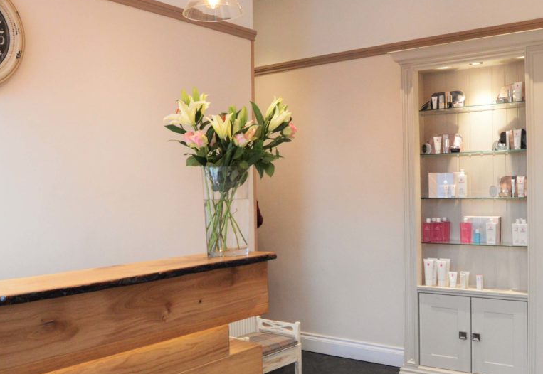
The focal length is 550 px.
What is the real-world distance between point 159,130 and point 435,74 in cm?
217

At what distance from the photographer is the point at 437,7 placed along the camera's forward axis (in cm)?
446

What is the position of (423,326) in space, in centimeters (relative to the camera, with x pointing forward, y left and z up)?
(409, -114, -105)

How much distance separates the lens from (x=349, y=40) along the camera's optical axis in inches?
194

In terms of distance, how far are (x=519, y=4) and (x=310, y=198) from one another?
2330 millimetres

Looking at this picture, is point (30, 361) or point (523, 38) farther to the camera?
point (523, 38)

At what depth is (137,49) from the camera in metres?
3.55

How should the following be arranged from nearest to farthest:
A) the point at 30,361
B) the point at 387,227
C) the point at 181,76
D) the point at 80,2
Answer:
the point at 30,361
the point at 80,2
the point at 181,76
the point at 387,227

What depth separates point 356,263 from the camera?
16.0ft

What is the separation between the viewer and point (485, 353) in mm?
3833

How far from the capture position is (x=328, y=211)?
5.08 metres

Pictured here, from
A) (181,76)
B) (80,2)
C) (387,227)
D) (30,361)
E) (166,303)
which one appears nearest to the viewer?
(30,361)

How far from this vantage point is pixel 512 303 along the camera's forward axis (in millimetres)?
3751

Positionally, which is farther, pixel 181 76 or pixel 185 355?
pixel 181 76

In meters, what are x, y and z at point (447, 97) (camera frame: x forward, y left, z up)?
(4.18, -1.33, 0.68)

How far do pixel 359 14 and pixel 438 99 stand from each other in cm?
119

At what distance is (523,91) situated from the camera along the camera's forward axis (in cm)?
385

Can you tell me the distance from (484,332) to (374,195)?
4.81 ft

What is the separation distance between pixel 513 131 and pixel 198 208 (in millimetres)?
2287

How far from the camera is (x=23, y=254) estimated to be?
115 inches

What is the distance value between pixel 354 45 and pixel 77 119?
2.65 meters

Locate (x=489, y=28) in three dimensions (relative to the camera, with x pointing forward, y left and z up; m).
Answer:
(4.19, -1.65, 1.19)

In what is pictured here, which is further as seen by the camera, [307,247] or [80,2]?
[307,247]
